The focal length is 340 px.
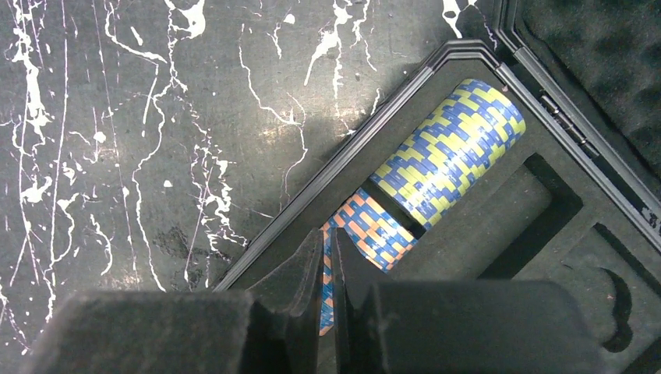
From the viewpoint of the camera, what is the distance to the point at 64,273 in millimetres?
217

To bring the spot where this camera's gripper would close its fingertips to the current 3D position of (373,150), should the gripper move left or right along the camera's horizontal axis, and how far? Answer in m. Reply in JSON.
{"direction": "right", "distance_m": 0.023}

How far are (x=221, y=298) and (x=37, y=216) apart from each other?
0.793ft

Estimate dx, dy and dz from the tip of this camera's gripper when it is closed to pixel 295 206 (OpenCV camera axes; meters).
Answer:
(-0.015, -0.011, 0.015)

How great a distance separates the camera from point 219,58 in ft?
0.663

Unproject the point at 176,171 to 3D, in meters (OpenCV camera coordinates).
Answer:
(-0.097, -0.012, 0.211)

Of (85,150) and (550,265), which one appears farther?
(85,150)

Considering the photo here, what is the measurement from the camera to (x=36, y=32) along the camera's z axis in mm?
195

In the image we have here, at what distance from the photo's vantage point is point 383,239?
15.2cm

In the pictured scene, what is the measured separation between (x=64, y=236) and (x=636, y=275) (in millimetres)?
343

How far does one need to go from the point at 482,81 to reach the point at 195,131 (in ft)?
0.534

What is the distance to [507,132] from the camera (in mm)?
148

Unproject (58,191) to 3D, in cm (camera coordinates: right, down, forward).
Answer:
(-17.1, 0.1, 20.9)

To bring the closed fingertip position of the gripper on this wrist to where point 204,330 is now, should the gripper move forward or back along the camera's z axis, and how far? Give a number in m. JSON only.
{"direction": "back", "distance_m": 0.113}

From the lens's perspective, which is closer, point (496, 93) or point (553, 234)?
point (496, 93)

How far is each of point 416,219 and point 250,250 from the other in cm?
8.2

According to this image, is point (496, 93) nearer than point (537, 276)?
Yes

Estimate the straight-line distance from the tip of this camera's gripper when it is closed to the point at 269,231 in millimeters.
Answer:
33

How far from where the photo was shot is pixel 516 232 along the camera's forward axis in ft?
0.632

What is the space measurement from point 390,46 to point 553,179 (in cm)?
11.9

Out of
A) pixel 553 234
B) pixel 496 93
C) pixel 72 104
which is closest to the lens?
pixel 496 93

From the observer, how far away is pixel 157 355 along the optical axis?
0.098 ft

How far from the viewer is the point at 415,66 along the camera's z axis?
8.18 inches

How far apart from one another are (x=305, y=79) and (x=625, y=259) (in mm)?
209

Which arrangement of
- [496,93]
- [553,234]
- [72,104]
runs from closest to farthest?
[496,93], [553,234], [72,104]

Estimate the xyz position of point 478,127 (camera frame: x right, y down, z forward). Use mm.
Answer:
(64, -27, 147)

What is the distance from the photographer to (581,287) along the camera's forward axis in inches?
7.56
